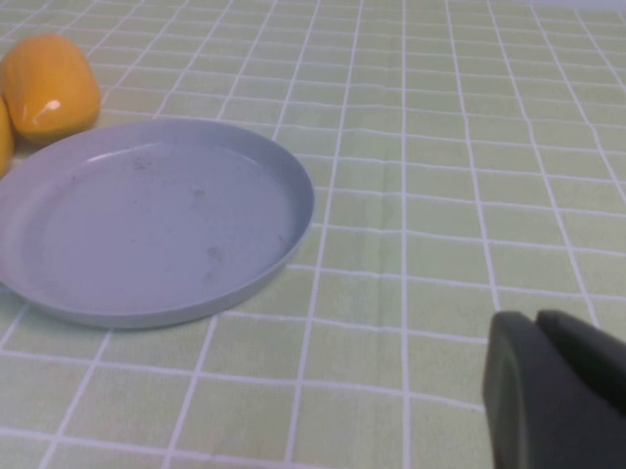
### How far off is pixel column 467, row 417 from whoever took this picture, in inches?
10.5 inches.

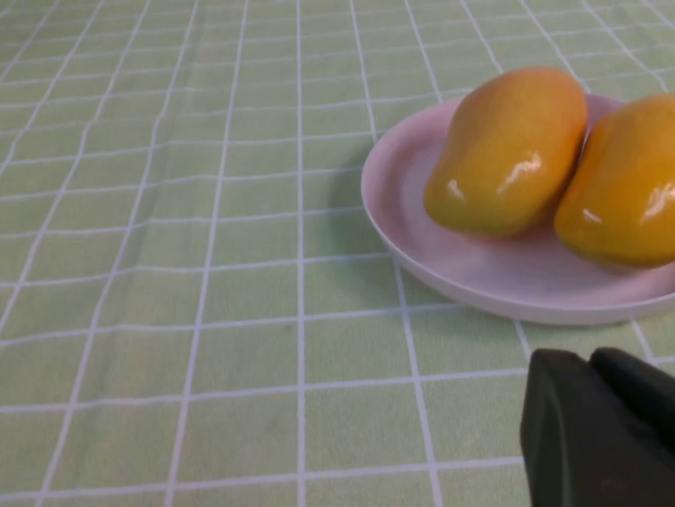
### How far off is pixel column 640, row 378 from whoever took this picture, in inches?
3.8 inches.

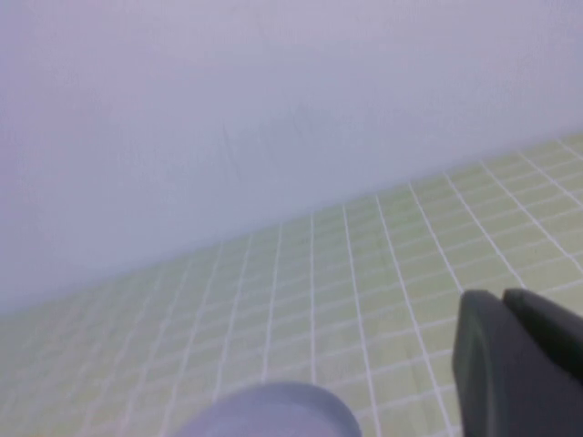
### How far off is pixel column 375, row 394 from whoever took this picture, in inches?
16.8 inches.

